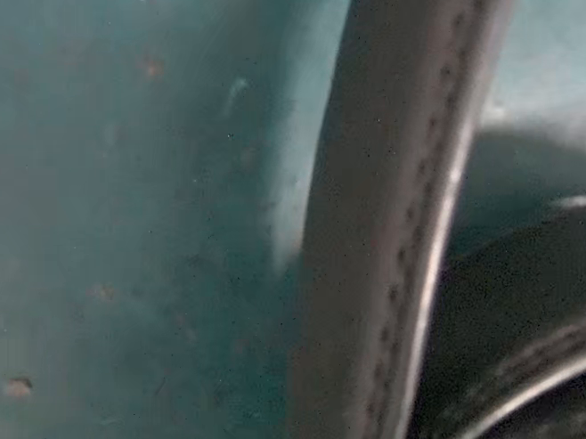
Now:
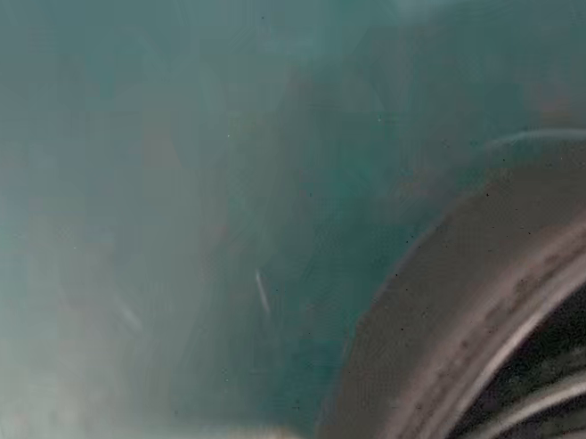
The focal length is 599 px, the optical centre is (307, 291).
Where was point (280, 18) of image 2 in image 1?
out of view
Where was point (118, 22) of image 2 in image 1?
out of view
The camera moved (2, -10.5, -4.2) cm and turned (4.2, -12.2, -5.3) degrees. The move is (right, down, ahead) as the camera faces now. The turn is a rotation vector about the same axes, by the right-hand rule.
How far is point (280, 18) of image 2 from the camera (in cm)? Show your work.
In image 1: out of view, so can't triangulate
Depth by eye ≈ 9.8 cm
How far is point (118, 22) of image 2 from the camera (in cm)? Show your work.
In image 1: out of view, so can't triangulate
Depth by eye ≈ 10.1 cm
